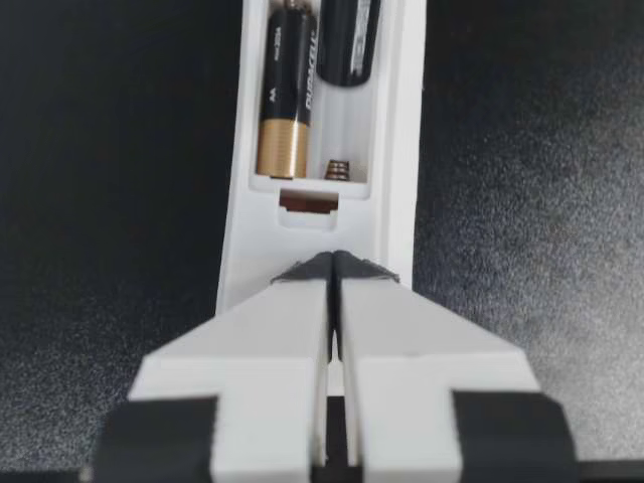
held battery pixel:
Not found
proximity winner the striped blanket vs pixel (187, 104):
Striped blanket not visible
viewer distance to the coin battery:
Not in this picture
can see the seated battery:
Yep
